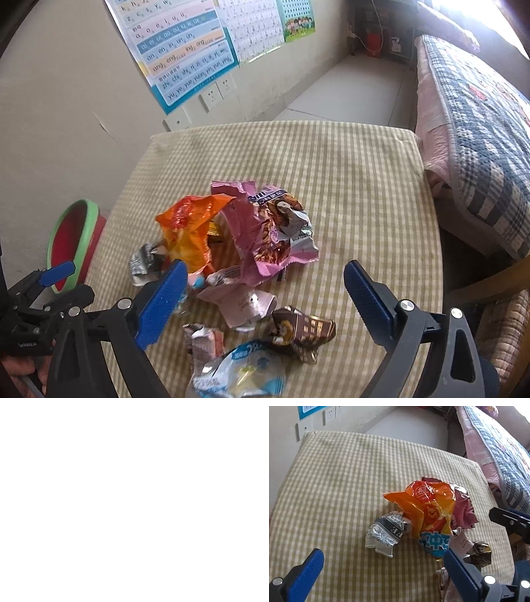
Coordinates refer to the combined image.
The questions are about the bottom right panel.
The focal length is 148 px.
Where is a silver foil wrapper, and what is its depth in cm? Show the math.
Pixel: (385, 533)
Endpoints: (372, 523), (400, 539)
Apparent size = sqrt((400 - 372)^2 + (539 - 523)^2) = 32 px
Actual size ≈ 4.1 cm
Depth = focal length * actual size / apparent size = 148 * 4.1 / 32 = 19.0 cm
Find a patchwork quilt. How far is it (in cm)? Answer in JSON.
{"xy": [503, 453], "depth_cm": 50.0}
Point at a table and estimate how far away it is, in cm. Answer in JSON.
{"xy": [342, 472], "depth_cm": 27.3}
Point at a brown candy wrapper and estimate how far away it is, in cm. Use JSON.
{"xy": [480, 553], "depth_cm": 21.2}
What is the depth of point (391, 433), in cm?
120.8
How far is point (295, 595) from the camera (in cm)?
6.1
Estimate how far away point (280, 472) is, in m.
0.499
